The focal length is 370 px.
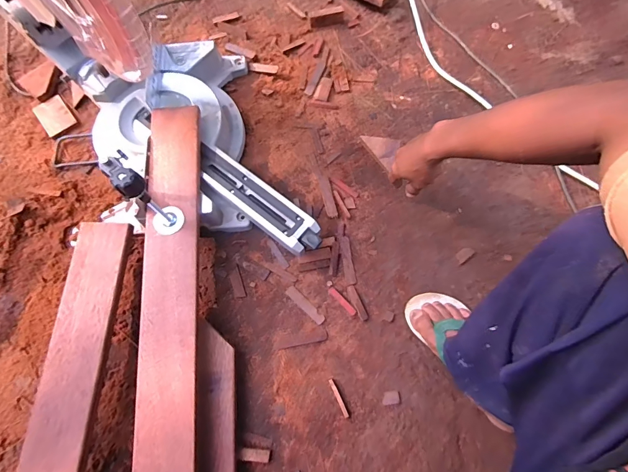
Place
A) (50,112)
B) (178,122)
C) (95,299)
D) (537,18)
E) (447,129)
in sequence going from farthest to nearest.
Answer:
(537,18) > (50,112) > (178,122) > (95,299) > (447,129)

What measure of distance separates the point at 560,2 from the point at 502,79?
0.317m

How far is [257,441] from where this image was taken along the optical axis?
0.610 m

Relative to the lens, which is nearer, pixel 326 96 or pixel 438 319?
pixel 438 319

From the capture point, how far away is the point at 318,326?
678mm

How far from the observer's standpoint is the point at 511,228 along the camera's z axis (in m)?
0.721

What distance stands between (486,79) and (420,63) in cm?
15.8

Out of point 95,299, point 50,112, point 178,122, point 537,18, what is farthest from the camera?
point 537,18

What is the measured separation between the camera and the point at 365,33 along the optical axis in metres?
0.915

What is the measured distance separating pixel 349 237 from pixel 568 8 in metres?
0.850

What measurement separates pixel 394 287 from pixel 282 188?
0.988ft

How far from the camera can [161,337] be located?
581 millimetres

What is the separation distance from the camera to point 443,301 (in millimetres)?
661

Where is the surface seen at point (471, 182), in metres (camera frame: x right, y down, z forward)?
(0.334, -0.113, 0.777)

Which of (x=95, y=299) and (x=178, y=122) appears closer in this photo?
(x=95, y=299)

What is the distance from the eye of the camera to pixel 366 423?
61.7 centimetres

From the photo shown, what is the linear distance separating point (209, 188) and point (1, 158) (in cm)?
48.3

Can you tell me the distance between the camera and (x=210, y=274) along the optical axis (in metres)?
0.700

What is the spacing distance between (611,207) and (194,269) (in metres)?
0.555

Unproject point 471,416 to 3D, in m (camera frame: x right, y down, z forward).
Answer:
(0.262, 0.301, 0.613)

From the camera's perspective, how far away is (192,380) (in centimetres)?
56.3

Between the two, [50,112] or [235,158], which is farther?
[50,112]

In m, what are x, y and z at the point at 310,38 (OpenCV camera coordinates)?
(-0.009, -0.479, 0.893)
